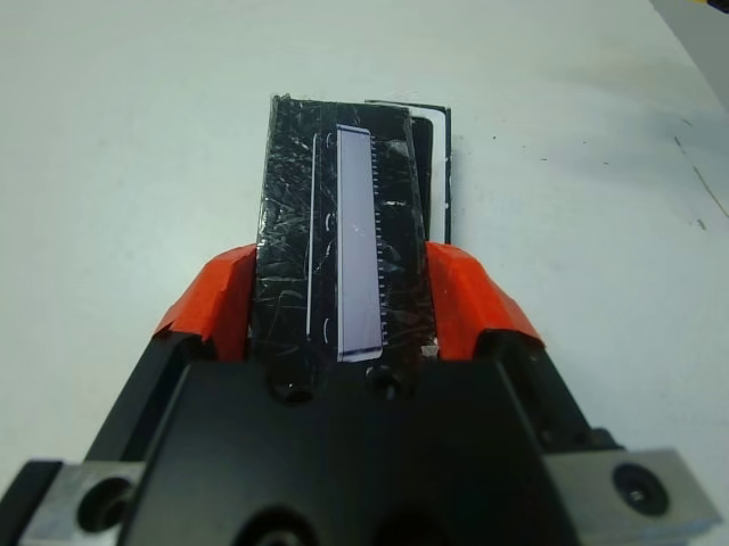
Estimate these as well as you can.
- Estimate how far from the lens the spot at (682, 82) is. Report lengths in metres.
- Roughly 0.281 metres
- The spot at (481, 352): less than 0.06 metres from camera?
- No
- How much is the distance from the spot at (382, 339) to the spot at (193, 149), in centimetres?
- Roughly 18.0 centimetres
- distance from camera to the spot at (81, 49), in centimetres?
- Roughly 27.8 centimetres
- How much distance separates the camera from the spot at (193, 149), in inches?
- Roughly 8.3 inches
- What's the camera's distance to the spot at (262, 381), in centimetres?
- Roughly 5.8 centimetres
